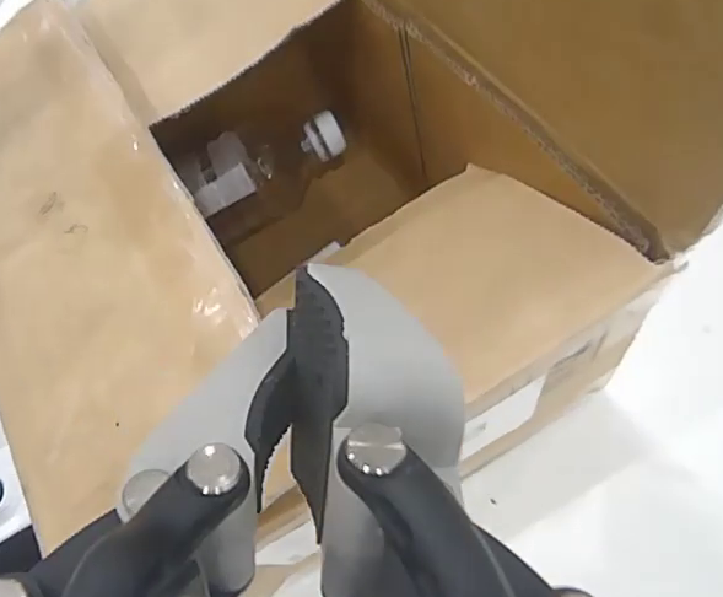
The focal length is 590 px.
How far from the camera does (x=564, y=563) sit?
30.7 centimetres

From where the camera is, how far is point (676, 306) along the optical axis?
342 mm

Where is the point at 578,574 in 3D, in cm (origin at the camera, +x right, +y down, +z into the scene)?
(11.0, 14.2, 30.4)

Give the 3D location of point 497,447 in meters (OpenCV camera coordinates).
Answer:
(0.067, 0.075, 0.299)

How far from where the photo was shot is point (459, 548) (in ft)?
0.24

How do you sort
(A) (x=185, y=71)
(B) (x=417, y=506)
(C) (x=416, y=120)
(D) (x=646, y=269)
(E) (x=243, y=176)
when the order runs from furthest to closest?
(E) (x=243, y=176) > (C) (x=416, y=120) > (A) (x=185, y=71) > (D) (x=646, y=269) > (B) (x=417, y=506)

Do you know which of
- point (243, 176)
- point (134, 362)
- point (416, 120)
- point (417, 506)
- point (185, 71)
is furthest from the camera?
point (243, 176)

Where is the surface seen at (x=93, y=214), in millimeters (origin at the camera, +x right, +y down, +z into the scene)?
(-118, -37, 248)

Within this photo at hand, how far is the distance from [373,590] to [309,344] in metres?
0.04

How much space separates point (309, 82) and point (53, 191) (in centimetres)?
18.9

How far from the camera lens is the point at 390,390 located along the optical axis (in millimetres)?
95

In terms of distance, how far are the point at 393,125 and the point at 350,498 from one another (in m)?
0.29

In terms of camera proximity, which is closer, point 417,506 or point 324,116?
point 417,506

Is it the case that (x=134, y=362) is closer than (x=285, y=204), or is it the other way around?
(x=134, y=362)

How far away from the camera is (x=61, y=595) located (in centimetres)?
6.5

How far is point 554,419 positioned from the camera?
32.5 cm

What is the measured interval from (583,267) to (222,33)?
0.658 feet

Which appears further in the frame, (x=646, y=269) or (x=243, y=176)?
(x=243, y=176)

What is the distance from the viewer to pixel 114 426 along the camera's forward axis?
209 millimetres

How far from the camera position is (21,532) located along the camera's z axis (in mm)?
647

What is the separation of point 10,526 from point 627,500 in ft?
2.20

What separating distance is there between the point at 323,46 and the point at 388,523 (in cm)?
33.4

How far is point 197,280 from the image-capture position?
0.22m
